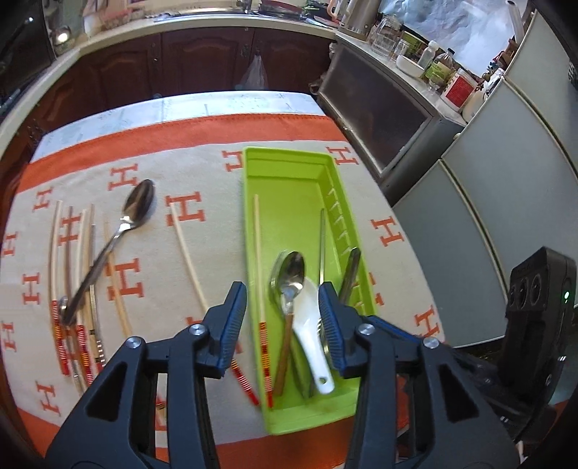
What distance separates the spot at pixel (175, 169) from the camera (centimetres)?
27.2 cm

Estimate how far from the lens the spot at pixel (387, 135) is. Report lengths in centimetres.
66.1 cm

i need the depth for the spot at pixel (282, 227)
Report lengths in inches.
10.3 in

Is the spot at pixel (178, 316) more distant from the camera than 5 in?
Yep

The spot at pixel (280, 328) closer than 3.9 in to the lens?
Nope

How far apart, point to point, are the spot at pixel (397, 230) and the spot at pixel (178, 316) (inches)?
12.3 in

